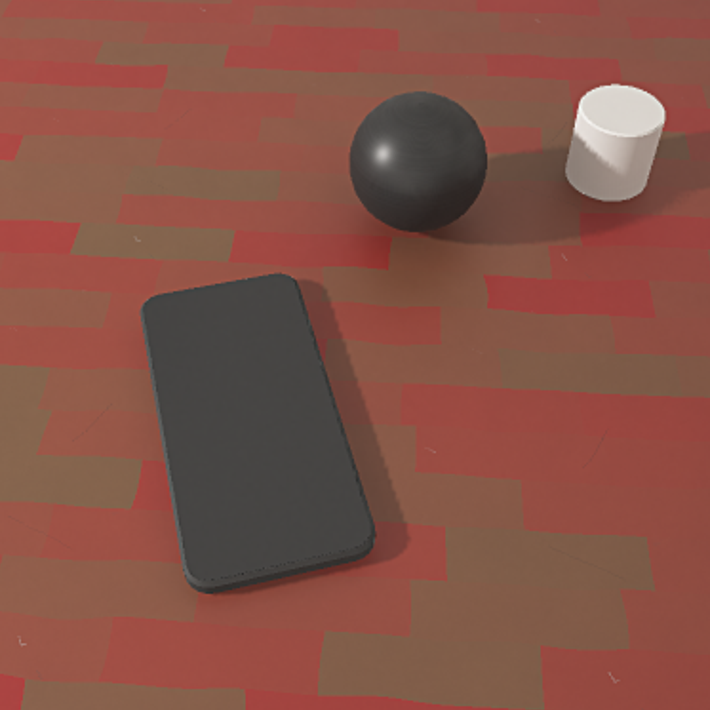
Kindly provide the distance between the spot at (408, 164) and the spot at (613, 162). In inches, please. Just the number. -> 4.5
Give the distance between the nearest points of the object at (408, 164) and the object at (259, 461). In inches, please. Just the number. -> 2.0
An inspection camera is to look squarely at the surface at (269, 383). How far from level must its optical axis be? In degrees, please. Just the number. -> 90
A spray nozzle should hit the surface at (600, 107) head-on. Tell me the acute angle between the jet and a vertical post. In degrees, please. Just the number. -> 0
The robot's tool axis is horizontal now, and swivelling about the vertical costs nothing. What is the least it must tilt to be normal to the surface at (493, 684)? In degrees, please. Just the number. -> 90
